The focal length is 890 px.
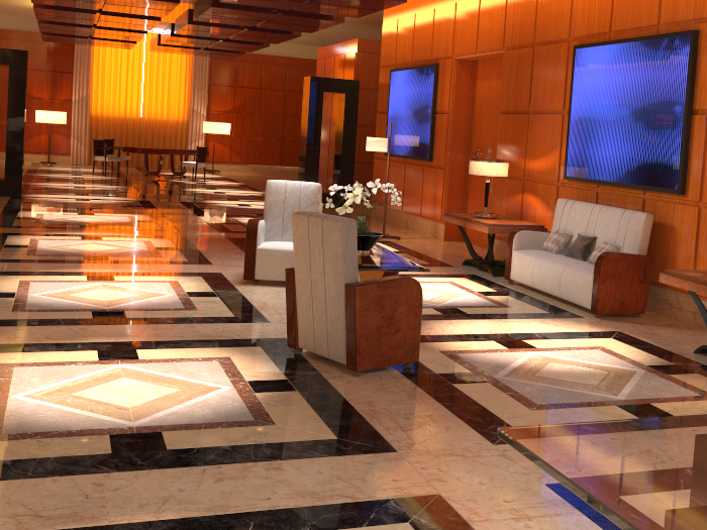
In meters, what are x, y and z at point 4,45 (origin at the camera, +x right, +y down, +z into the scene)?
(-9.91, -6.25, 25.81)

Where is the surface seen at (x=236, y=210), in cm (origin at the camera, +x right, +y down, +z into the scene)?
(-201, -95, 1567)

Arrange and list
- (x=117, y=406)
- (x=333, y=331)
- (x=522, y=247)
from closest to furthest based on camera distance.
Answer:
(x=117, y=406)
(x=333, y=331)
(x=522, y=247)

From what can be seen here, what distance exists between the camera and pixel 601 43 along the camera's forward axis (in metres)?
8.86

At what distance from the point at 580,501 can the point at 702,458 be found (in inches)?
67.2

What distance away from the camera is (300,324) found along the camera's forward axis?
5912 mm

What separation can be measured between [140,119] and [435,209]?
16494 mm

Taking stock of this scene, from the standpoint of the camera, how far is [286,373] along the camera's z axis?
219 inches

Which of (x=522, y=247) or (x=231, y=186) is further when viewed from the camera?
(x=231, y=186)

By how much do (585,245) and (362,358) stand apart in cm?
381

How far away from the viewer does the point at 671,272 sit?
6620mm

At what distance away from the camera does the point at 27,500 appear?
361 centimetres

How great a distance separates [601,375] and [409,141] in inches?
338

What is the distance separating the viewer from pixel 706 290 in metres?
6.20

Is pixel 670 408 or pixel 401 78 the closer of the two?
pixel 670 408

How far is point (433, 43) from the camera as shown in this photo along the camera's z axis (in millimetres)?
13229

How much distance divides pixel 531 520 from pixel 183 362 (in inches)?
108

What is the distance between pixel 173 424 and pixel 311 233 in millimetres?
1587

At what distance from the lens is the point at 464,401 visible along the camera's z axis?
5.15m

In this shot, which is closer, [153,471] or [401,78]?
[153,471]

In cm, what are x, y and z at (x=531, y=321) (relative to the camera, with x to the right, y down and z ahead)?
(150, 48, 751)

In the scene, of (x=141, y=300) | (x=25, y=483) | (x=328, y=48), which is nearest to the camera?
(x=25, y=483)

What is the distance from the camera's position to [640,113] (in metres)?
8.24
